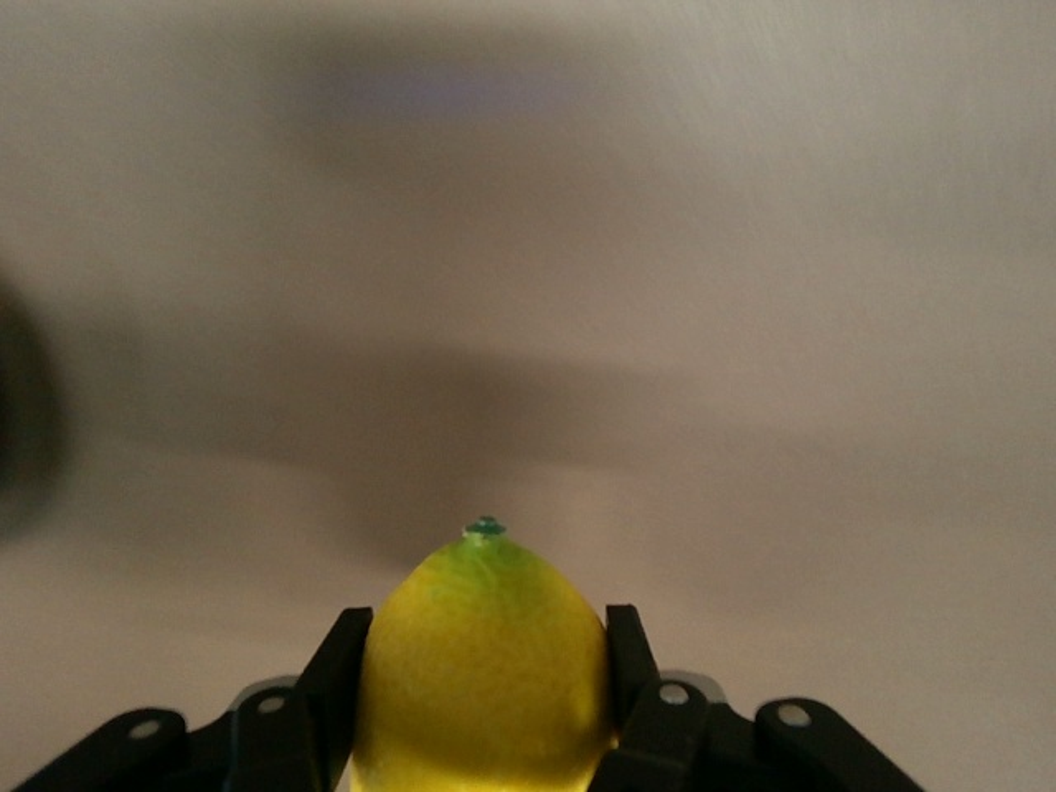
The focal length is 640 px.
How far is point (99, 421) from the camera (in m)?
0.24
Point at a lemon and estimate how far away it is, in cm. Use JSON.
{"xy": [485, 664], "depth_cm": 11.7}
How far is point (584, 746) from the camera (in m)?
0.12
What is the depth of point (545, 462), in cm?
23.5
